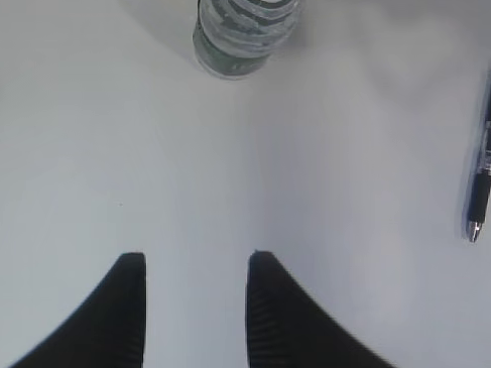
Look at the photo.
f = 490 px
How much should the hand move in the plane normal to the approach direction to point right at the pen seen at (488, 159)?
23.6 cm right / 6.9 cm down
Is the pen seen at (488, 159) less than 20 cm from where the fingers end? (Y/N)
N
